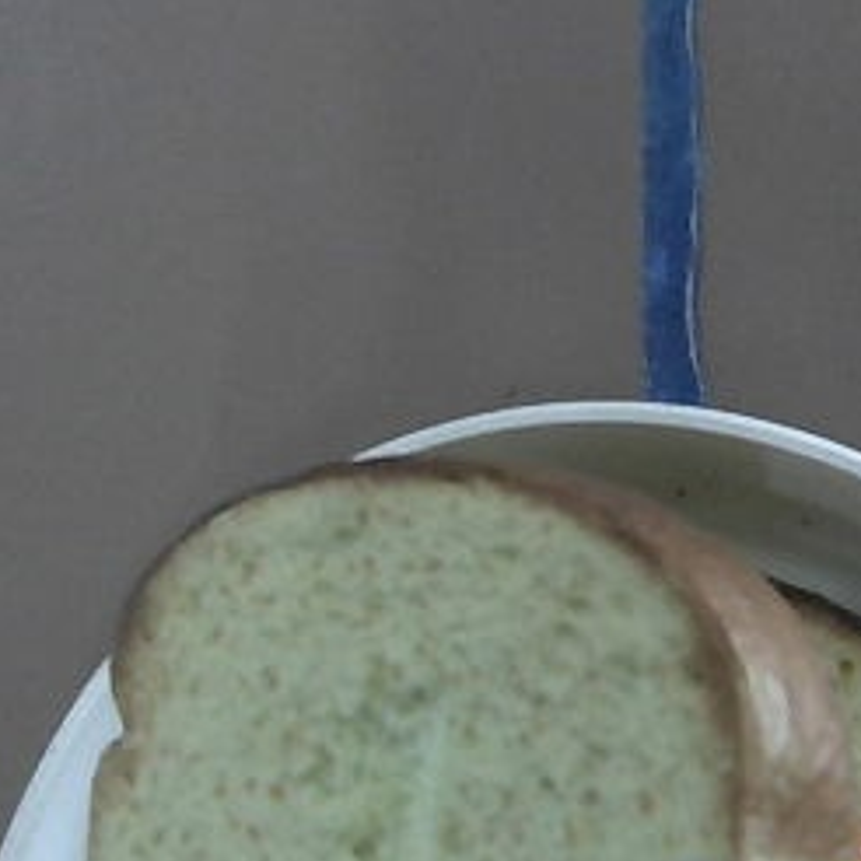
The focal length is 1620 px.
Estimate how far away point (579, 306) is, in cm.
26.7
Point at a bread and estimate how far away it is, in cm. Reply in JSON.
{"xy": [477, 834], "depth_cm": 14.7}
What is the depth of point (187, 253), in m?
0.299
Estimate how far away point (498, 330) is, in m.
0.272
